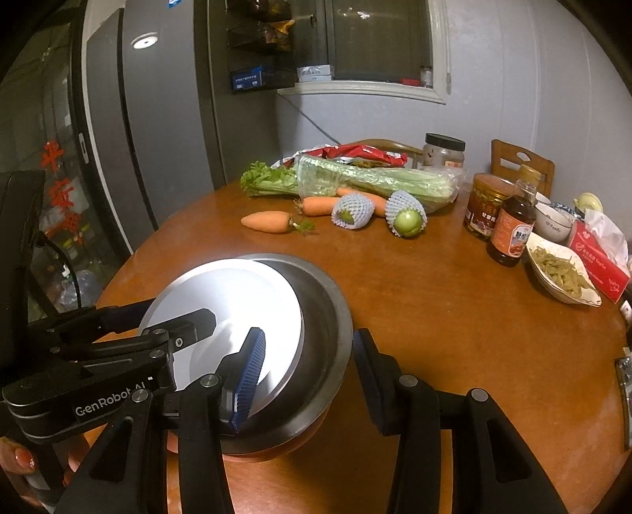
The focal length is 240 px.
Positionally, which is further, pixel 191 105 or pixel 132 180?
pixel 132 180

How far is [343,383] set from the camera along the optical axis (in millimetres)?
184

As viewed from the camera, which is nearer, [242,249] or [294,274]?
[294,274]

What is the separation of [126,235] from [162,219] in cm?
50.4

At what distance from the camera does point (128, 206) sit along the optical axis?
106.1 cm

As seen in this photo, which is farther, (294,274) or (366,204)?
(366,204)

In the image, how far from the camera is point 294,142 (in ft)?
4.23

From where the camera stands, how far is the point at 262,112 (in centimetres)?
104.4

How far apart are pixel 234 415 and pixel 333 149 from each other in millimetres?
456

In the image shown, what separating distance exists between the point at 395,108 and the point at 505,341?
127.3 cm

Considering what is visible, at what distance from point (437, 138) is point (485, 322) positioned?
39.0 cm

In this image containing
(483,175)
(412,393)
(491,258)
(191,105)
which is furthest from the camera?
(191,105)

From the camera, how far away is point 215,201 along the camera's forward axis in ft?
1.61

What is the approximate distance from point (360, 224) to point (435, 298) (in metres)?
0.16

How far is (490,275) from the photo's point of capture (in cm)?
27.6

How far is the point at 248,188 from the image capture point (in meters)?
0.46

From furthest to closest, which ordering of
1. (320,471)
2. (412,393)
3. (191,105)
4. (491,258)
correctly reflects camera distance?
(191,105) → (491,258) → (320,471) → (412,393)

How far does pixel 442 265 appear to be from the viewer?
0.974 ft

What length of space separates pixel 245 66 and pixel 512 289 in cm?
119.5

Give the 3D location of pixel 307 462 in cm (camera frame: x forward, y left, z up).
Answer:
(13.4, 0.3, -13.6)

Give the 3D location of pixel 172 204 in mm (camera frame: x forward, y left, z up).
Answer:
(952, 637, 301)

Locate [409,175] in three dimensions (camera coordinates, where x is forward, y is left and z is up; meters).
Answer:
(0.370, -0.167, 0.162)

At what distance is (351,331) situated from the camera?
5.22 inches
